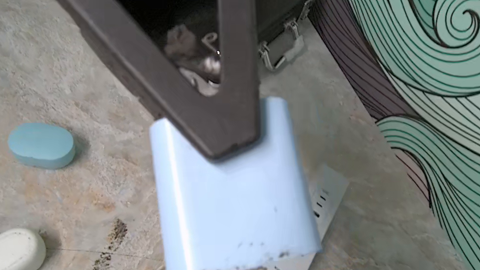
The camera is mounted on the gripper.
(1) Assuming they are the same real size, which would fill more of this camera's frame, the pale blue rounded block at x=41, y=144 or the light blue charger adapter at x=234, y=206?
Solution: the light blue charger adapter
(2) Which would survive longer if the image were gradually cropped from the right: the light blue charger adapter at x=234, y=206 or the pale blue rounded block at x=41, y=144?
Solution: the pale blue rounded block
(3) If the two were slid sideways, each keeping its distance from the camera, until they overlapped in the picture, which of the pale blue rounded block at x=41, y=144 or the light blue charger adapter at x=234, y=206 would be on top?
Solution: the light blue charger adapter
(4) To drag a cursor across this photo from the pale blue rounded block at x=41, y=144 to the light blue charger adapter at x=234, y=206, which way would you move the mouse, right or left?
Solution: right
